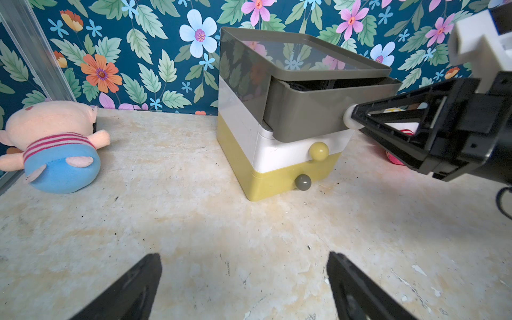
Which direction, left or right as seen by the camera, moves the plush pig horizontally farther from the round pale knob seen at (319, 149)?
Answer: Left
If the round pale knob and the plush pig were accidentally swapped, on which side of the round pale knob would the plush pig then be, left or right?
Answer: Right
